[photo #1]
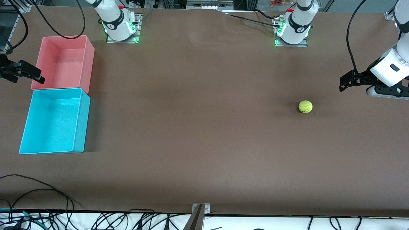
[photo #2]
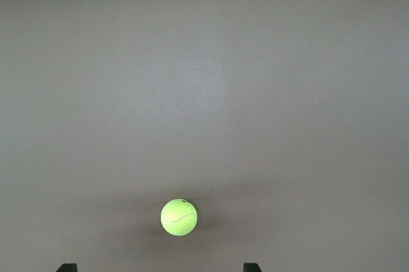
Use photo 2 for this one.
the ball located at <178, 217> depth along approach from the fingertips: 14 in.
